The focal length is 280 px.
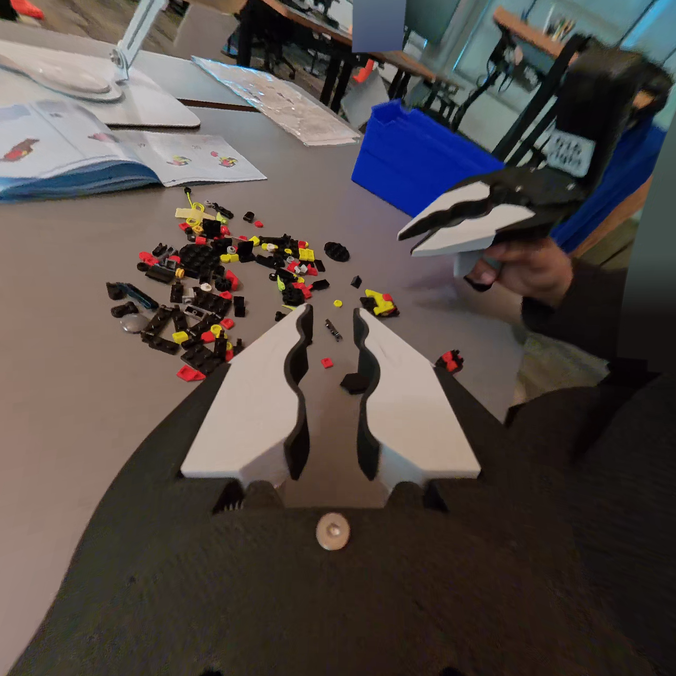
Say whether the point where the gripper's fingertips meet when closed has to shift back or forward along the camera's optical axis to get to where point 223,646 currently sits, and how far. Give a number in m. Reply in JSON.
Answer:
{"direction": "back", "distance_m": 0.114}

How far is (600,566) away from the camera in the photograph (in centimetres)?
15.5

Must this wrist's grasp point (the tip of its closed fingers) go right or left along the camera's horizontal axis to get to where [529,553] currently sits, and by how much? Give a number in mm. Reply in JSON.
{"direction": "right", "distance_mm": 34}

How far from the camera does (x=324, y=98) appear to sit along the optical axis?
2.614m

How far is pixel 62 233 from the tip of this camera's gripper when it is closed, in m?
0.223

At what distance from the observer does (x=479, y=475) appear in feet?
0.207

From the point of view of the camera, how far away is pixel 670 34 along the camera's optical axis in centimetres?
366.8

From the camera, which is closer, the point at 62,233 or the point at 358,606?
the point at 358,606

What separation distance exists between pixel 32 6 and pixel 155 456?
341.9 centimetres

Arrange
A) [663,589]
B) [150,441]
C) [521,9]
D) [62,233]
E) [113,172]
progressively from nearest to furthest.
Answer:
[150,441] → [663,589] → [62,233] → [113,172] → [521,9]

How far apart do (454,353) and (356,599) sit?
0.729ft

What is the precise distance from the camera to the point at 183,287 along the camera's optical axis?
0.737ft

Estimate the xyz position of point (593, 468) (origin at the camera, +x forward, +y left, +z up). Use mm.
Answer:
(197, -177, -90)

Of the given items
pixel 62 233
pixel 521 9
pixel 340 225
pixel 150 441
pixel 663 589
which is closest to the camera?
pixel 150 441

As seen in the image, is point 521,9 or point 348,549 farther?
point 521,9

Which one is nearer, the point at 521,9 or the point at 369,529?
the point at 369,529

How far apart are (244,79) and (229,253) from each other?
1.819 ft

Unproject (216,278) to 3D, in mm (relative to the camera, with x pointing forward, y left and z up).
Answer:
(241, 103, 50)

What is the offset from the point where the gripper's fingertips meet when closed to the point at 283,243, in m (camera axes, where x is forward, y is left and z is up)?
(0.149, 0.058, 0.087)

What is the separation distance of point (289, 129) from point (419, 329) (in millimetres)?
454

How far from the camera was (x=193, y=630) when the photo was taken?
4.0 cm

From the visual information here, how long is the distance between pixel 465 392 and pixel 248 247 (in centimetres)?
24.1

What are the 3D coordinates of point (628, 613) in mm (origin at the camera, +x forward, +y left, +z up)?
(139, -142, -135)

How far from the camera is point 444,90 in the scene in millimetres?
3485

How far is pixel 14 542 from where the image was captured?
4.62 inches

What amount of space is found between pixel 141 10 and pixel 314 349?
0.431 meters

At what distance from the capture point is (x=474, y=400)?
0.082m
